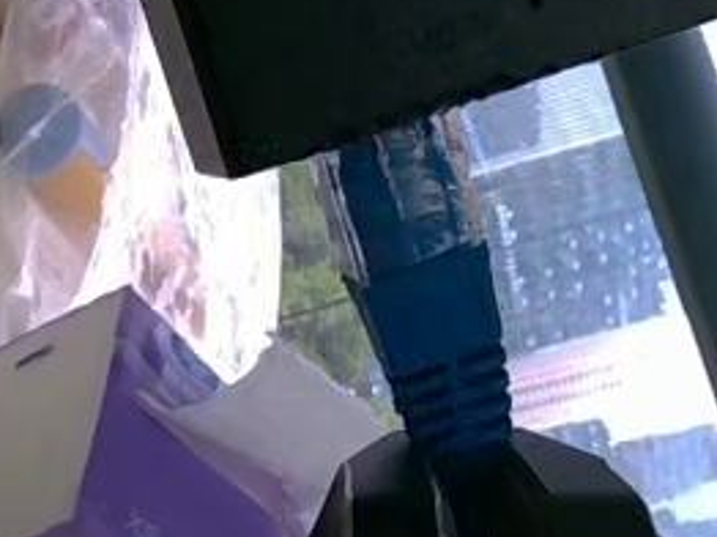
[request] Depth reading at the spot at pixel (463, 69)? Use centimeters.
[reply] 8.0
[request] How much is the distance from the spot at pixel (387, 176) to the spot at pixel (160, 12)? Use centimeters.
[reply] 2.0
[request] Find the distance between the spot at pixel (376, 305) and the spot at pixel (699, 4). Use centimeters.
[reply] 3.2
